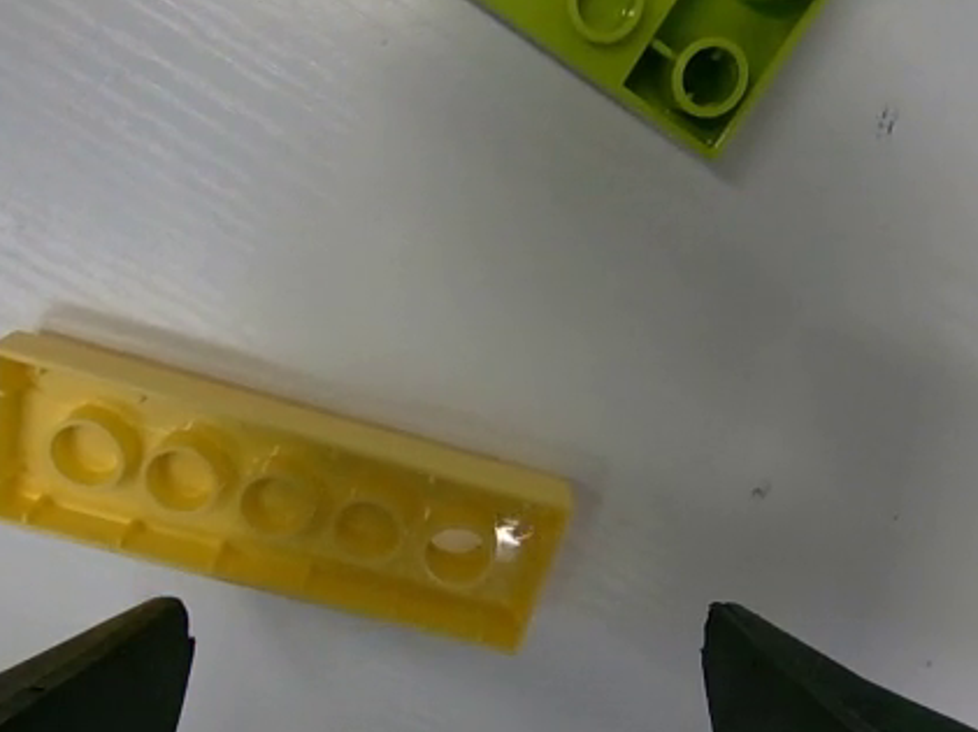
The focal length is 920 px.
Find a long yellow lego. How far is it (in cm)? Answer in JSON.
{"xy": [128, 454], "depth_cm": 14.9}
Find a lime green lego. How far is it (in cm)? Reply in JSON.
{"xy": [681, 36], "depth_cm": 11.7}
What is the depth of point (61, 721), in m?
0.105
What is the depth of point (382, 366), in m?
0.152
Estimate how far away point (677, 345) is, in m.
0.150
